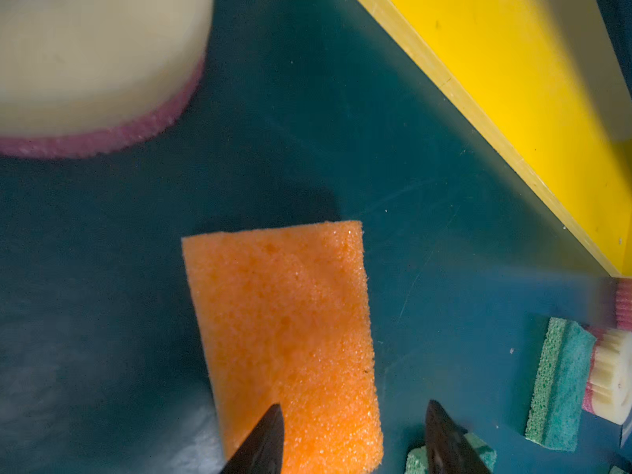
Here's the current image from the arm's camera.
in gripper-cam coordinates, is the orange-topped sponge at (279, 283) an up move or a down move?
To be aimed dead at the orange-topped sponge at (279, 283), I should move in my camera view up.
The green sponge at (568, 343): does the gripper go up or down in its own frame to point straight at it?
In the gripper's own frame, pointing straight at the green sponge at (568, 343) requires the gripper to move down.
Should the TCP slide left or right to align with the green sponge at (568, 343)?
Measured against the claw, the green sponge at (568, 343) lies right.
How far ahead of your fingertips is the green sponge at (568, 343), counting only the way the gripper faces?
The fingertips would come level with the green sponge at (568, 343) after a forward move of 13.1 cm.
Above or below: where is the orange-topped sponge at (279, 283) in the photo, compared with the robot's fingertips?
In the photo, the orange-topped sponge at (279, 283) is above the robot's fingertips.
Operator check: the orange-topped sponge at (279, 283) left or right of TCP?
The side of the gripper that the orange-topped sponge at (279, 283) is on is the left.
